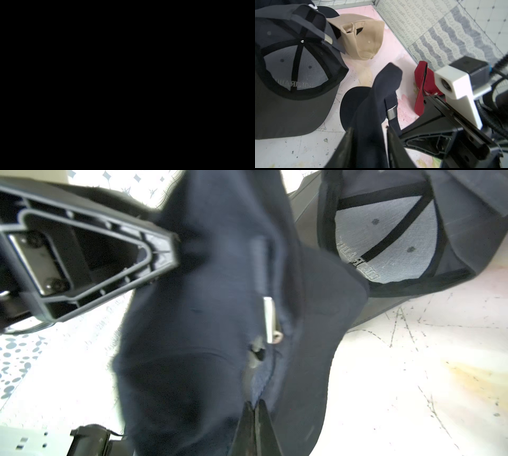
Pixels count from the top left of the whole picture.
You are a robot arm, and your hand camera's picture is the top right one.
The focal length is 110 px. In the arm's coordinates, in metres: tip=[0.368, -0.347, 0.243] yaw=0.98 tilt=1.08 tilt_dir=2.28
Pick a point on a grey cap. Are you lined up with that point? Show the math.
Grey cap: pixel (287, 63)
Where the gripper would land if lowered vertically: (331, 138)
Error right in the picture ≈ -0.143 m
Error up in the picture ≈ 0.158 m
Picture right, in the arm's axes = (cos(yaw), sin(yaw)) = (cos(0.98), sin(0.98)) = (0.557, 0.830)
Picture up, in the arm's axes = (-sin(yaw), cos(yaw)) = (-0.830, 0.557)
Move = error right · picture right + error up · picture up = -0.143 · (0.557, 0.830) + 0.158 · (-0.830, 0.557) = (-0.211, -0.031) m
Goal = tip + move = (0.368, -0.347) + (-0.211, -0.031) = (0.157, -0.378) m
Length of the move = √((-0.211)² + (-0.031)²) = 0.213 m
Lined up (within 0.02 m)? 0.213 ≥ 0.02, so no
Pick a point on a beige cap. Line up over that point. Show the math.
Beige cap: pixel (362, 36)
Where the gripper would land if lowered vertically: (331, 138)
Error right in the picture ≈ 0.050 m
Error up in the picture ≈ 0.322 m
Picture right, in the arm's axes = (cos(yaw), sin(yaw)) = (cos(0.98), sin(0.98)) = (0.557, 0.830)
Picture up, in the arm's axes = (-sin(yaw), cos(yaw)) = (-0.830, 0.557)
Move = error right · picture right + error up · picture up = 0.050 · (0.557, 0.830) + 0.322 · (-0.830, 0.557) = (-0.239, 0.221) m
Goal = tip + move = (0.368, -0.347) + (-0.239, 0.221) = (0.129, -0.126) m
Length of the move = √((-0.239)² + 0.221²) = 0.326 m
Lined up already (within 0.02 m)? 0.326 ≥ 0.02, so no
